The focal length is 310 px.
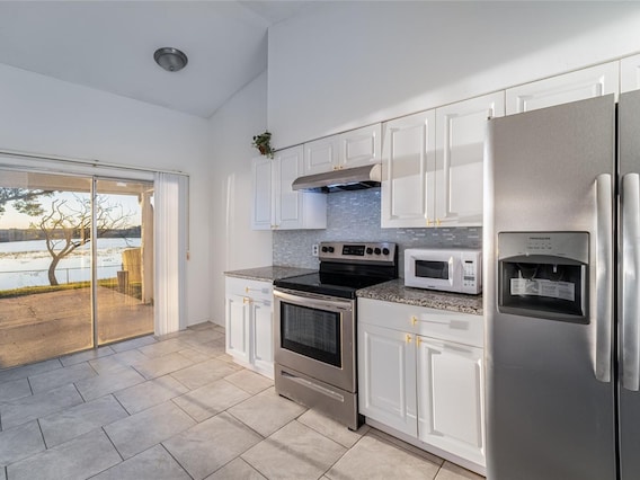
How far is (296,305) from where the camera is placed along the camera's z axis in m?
2.39

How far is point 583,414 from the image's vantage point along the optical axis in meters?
1.19

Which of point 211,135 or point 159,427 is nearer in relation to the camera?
point 159,427

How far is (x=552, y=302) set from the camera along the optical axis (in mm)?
1297

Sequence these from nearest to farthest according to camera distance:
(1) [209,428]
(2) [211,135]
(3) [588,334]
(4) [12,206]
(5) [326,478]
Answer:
(3) [588,334], (5) [326,478], (1) [209,428], (4) [12,206], (2) [211,135]

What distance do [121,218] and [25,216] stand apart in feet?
2.95

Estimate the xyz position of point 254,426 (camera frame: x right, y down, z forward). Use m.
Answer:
(-0.47, 1.31, 2.15)

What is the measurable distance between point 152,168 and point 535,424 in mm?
4430

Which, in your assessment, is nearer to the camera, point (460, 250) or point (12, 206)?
point (460, 250)

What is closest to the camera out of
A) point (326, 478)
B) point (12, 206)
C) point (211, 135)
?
point (326, 478)

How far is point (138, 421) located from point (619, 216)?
2.98 meters

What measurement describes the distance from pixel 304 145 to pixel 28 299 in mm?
3386

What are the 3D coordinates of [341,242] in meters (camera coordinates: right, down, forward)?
(0.20, 0.03, 2.86)

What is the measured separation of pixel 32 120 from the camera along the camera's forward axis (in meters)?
3.16

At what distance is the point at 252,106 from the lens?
3.88 metres

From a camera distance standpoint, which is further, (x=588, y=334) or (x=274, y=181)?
(x=274, y=181)

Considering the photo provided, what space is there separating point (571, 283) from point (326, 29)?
279cm

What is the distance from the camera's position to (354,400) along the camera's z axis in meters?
2.07

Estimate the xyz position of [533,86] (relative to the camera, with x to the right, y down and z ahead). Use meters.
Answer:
(1.22, -0.88, 1.77)

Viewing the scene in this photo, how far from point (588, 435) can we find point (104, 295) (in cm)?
451

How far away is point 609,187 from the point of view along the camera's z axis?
3.70 ft

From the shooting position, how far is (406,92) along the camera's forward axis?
2.28m

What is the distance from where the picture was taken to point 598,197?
3.75 ft
